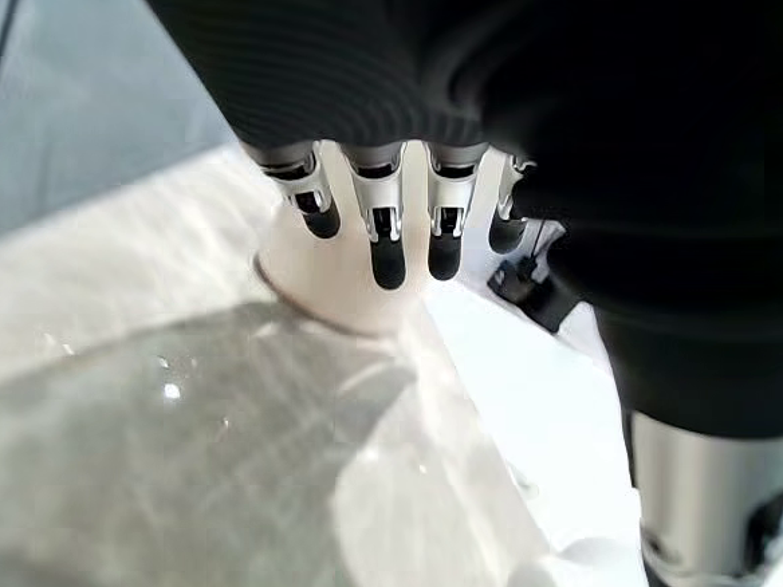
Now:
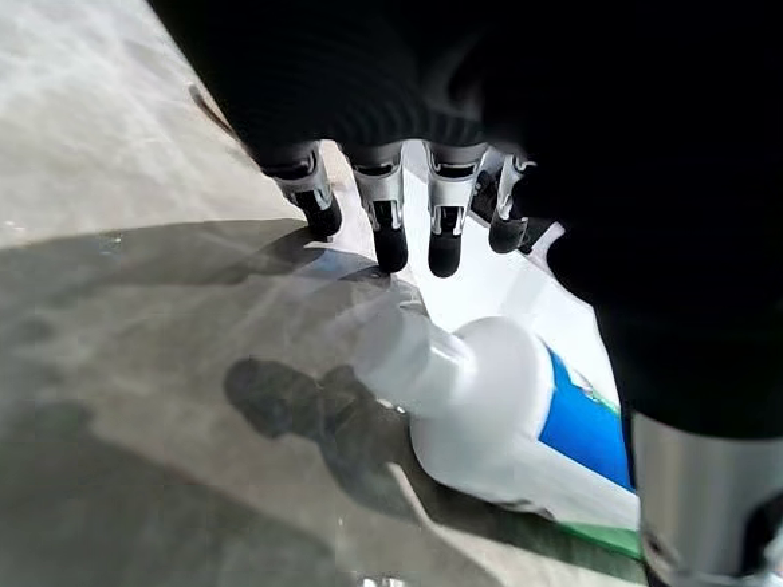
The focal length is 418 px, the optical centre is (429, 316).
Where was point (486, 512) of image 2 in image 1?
out of view
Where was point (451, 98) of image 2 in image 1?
on the gripper
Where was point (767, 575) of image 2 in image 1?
on the gripper
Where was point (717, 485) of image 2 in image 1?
on the gripper
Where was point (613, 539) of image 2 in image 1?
out of view
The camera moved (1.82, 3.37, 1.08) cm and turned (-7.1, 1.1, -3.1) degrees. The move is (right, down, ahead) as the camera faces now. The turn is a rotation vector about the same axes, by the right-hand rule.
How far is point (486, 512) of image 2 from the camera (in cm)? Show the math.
Match in image 1: out of view, so can't triangulate
Depth ≈ 13.9 cm
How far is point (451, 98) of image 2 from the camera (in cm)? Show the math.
Match in image 1: it moves with the camera, so can't triangulate
Depth ≈ 6.7 cm
